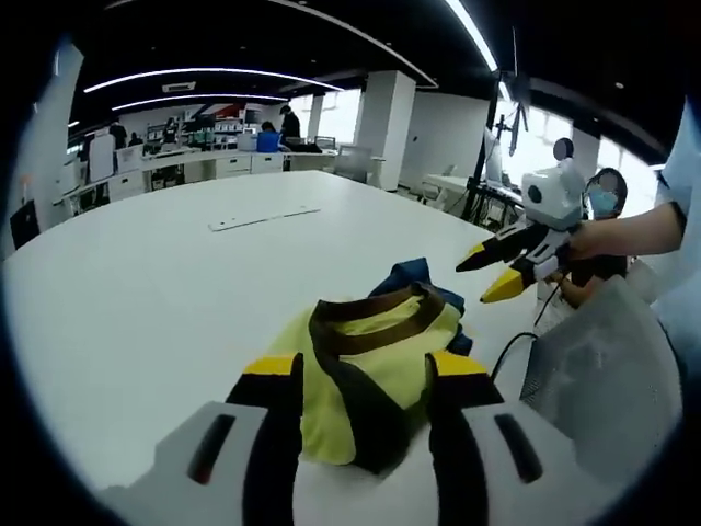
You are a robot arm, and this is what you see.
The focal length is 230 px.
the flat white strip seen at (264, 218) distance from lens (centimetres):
50.5
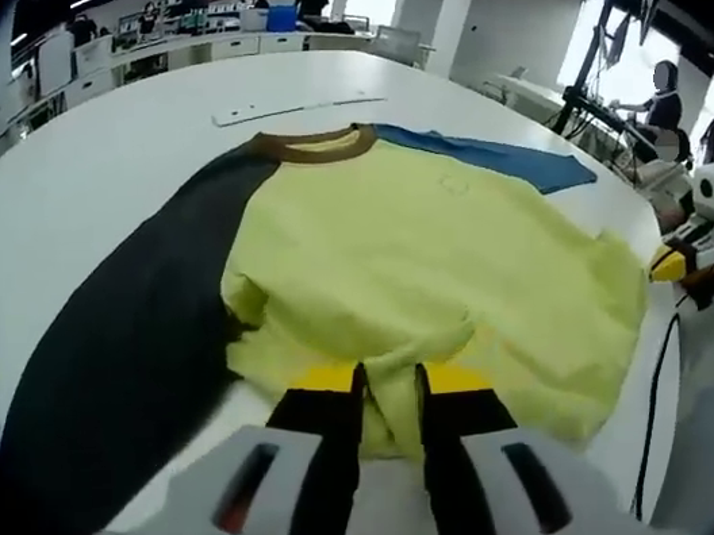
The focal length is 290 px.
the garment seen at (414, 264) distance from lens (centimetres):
17.7
